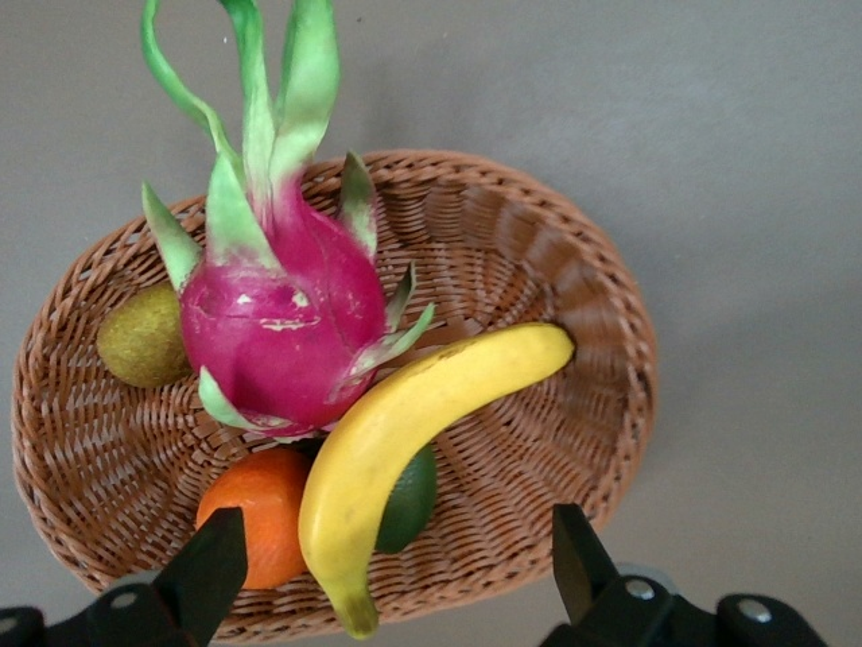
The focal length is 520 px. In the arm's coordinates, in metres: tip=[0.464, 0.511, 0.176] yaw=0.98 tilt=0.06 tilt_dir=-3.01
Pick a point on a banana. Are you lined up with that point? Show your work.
Banana: at (399, 417)
Where the gripper would land: (415, 442)
Error right in the image ~ -0.007 m
Error up in the image ~ 0.012 m
Image right, in the arm's axes = (cos(yaw), sin(yaw)) = (cos(0.98), sin(0.98)) = (0.557, 0.830)
Image up, in the arm's axes = (-sin(yaw), cos(yaw)) = (-0.830, 0.557)
Move = error right * image right + error up * image up = -0.007 * (0.557, 0.830) + 0.012 * (-0.830, 0.557) = (-0.014, 0.001) m
Goal = tip + move = (0.464, 0.511) + (-0.014, 0.001) = (0.450, 0.512) m
Length of the move = sqrt((-0.014)**2 + 0.001**2) = 0.014 m
Lined up (within 0.02 m)? 0.014 < 0.02, so yes
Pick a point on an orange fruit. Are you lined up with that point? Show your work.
Orange fruit: at (264, 484)
Where the gripper would land: (415, 442)
Error right in the image ~ -0.080 m
Error up in the image ~ -0.028 m
Image right, in the arm's axes = (cos(yaw), sin(yaw)) = (cos(0.98), sin(0.98)) = (0.557, 0.830)
Image up, in the arm's axes = (-sin(yaw), cos(yaw)) = (-0.830, 0.557)
Move = error right * image right + error up * image up = -0.080 * (0.557, 0.830) + (-0.028) * (-0.830, 0.557) = (-0.021, -0.082) m
Goal = tip + move = (0.464, 0.511) + (-0.021, -0.082) = (0.443, 0.429) m
Length of the move = sqrt((-0.021)**2 + (-0.082)**2) = 0.085 m
Lined up (within 0.02 m)? 0.085 >= 0.02, so no
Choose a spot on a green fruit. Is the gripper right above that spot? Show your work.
Green fruit: at (139, 337)
Where the gripper would land: (415, 442)
Error right in the image ~ -0.140 m
Error up in the image ~ 0.048 m
Image right, in the arm's axes = (cos(yaw), sin(yaw)) = (cos(0.98), sin(0.98)) = (0.557, 0.830)
Image up, in the arm's axes = (-sin(yaw), cos(yaw)) = (-0.830, 0.557)
Move = error right * image right + error up * image up = -0.140 * (0.557, 0.830) + 0.048 * (-0.830, 0.557) = (-0.118, -0.089) m
Goal = tip + move = (0.464, 0.511) + (-0.118, -0.089) = (0.346, 0.422) m
Length of the move = sqrt((-0.118)**2 + (-0.089)**2) = 0.148 m
Lined up (within 0.02 m)? 0.148 >= 0.02, so no
